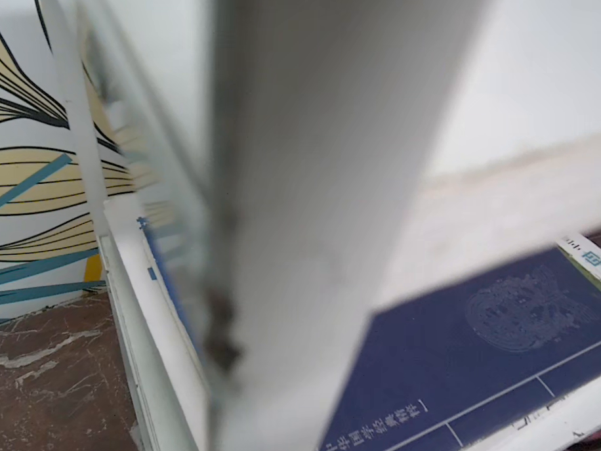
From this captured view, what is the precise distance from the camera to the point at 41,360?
1.225ft

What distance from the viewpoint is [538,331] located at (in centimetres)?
19.8

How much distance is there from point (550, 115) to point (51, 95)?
0.363 m

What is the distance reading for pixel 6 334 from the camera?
385 mm

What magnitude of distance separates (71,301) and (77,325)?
5.1cm

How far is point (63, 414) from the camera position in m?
0.343

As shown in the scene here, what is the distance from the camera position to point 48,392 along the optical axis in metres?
0.354

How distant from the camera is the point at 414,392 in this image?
0.550 feet

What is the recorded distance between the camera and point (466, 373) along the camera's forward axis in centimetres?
17.8

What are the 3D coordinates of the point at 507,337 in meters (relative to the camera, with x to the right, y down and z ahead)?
(0.083, 0.044, 0.193)

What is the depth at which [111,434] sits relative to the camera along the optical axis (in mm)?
340

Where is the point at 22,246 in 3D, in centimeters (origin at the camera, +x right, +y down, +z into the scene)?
(-26.3, 1.8, 38.2)

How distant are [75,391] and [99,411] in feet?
0.100

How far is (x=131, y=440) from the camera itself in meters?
0.340

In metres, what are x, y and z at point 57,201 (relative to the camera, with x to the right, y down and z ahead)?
(-0.225, -0.021, 0.380)
